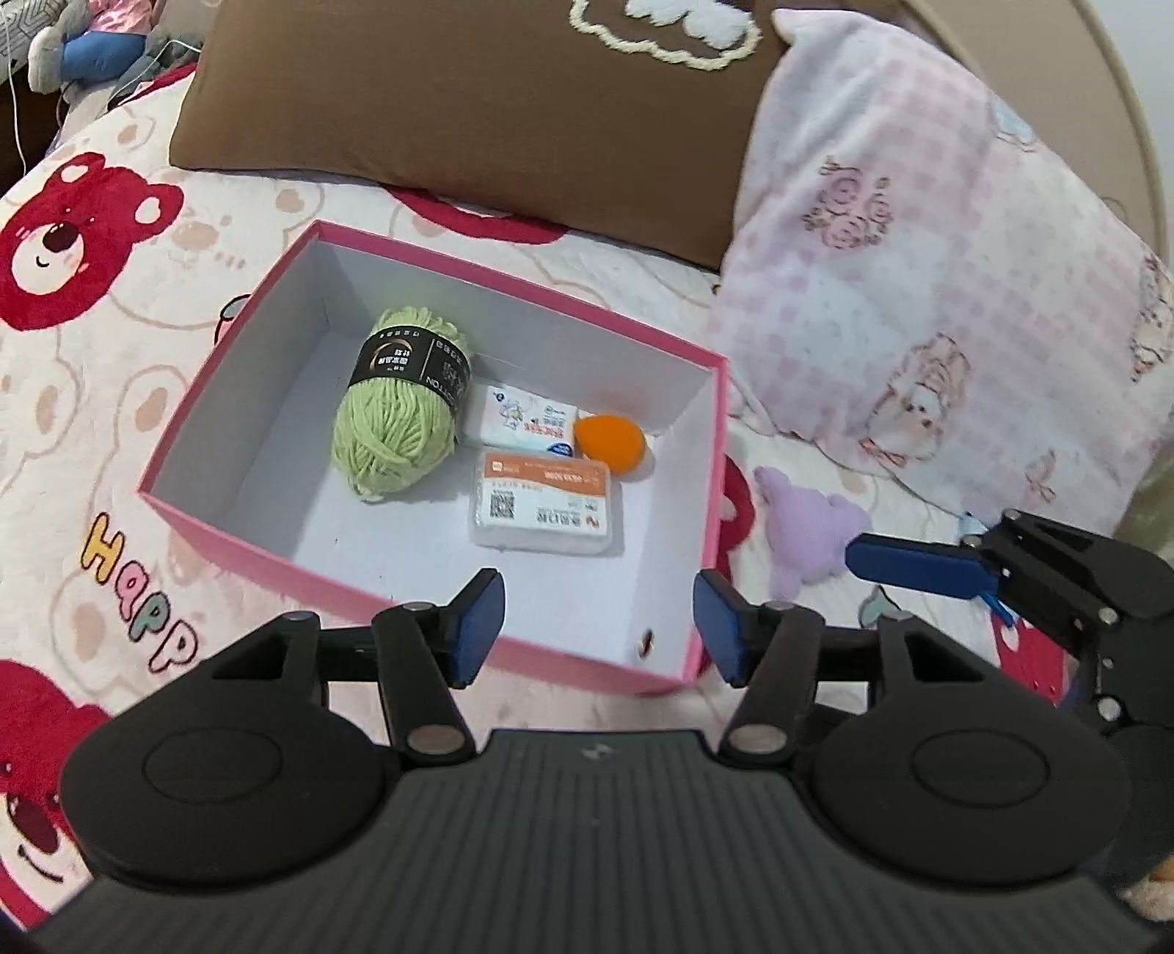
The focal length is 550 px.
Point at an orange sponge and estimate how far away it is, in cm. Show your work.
Location: (611, 439)
Endpoints: (578, 419), (643, 461)
Size in pixels = √((643 - 578)² + (461 - 419)²) = 77 px
Physical size ≈ 5.3 cm
Distance from the camera = focal length × physical size / size in pixels = 550 × 5.3 / 77 = 37.9 cm
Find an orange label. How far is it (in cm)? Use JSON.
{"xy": [544, 507], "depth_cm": 33.7}
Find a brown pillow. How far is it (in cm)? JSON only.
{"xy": [470, 96], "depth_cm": 38.0}
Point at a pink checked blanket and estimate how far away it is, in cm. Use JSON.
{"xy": [940, 272], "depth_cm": 37.1}
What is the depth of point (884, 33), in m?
0.292
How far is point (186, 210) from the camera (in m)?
0.370
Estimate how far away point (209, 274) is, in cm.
35.9
